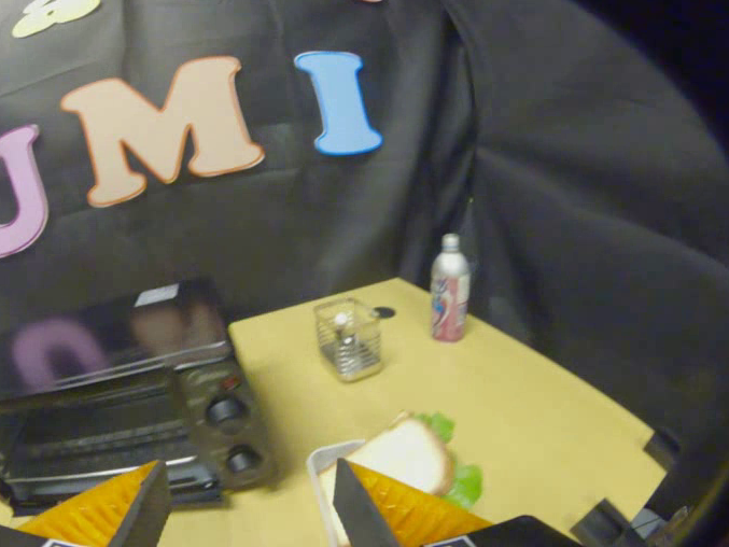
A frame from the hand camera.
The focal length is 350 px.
From the camera's point of view, is pixel (215,430) more than 500 mm away? Write 1 for yes and 0 for no.
=> 0
Pick the nearer of the wooden table @ (531,411) and the white tray @ (320,462).
=> white tray
What depth would a depth sensor at the camera report for pixel (366,486) (mm)? Just the number.
=> 106
In the actual world, the white tray @ (320,462) is how far from the bottle @ (449,289) (mm)? Just the number.
=> 371
